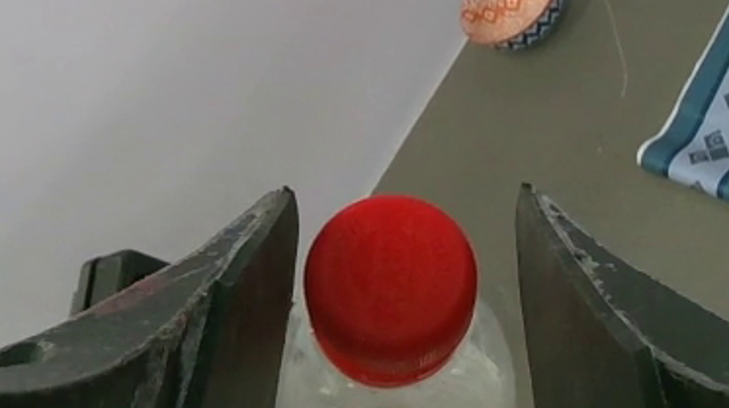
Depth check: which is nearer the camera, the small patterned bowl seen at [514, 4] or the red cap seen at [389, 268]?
I'd say the red cap.
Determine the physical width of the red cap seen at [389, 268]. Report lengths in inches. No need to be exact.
Somewhere near 1 inch.
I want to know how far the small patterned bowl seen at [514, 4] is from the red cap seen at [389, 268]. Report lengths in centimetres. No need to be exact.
About 70 centimetres apart.
